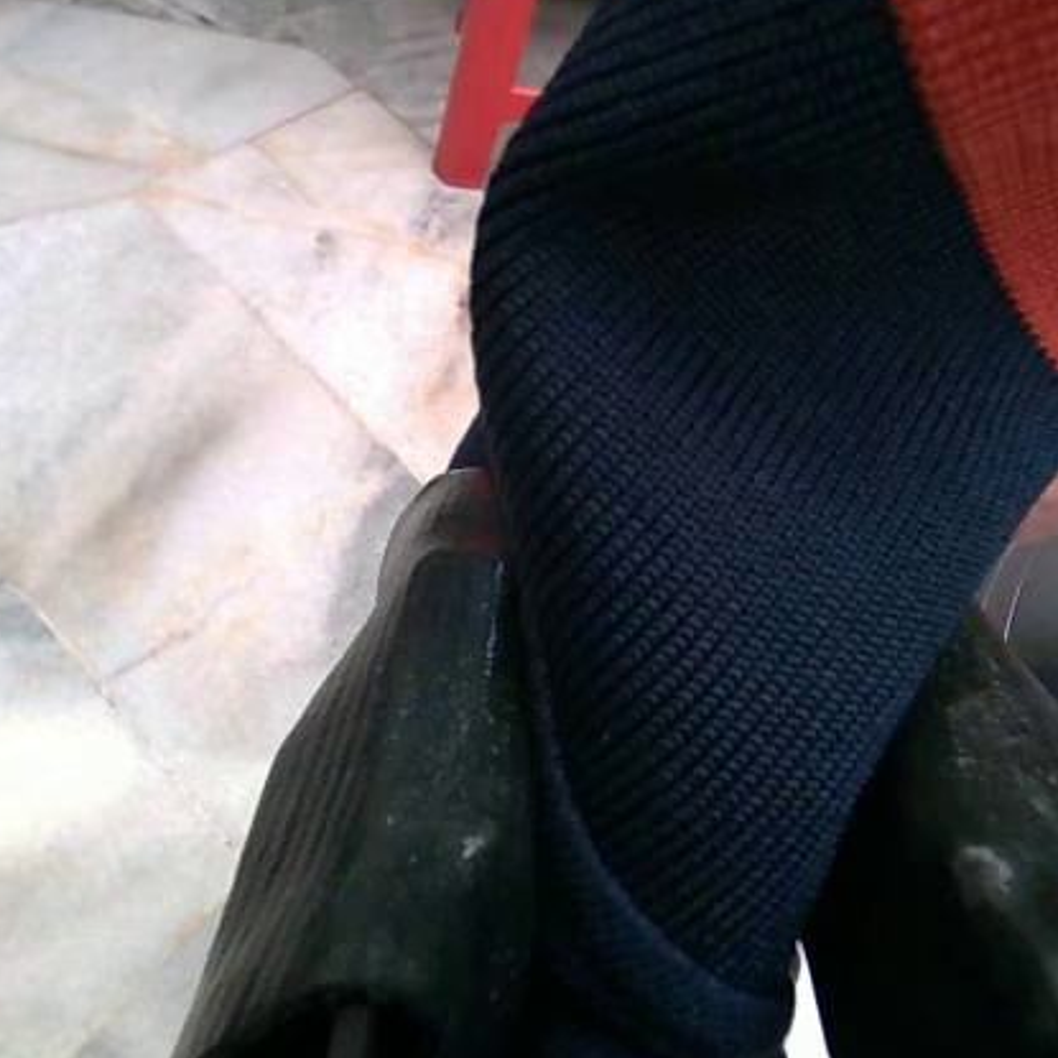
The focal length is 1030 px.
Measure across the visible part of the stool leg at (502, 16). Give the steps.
Actual size ≈ 6.2 cm
Endpoints: (469, 8), (530, 23)
Size in the image = √((530 - 469)² + (23 - 8)²) = 63 px
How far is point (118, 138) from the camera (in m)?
1.06
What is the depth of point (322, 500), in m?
0.89
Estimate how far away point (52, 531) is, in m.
0.82
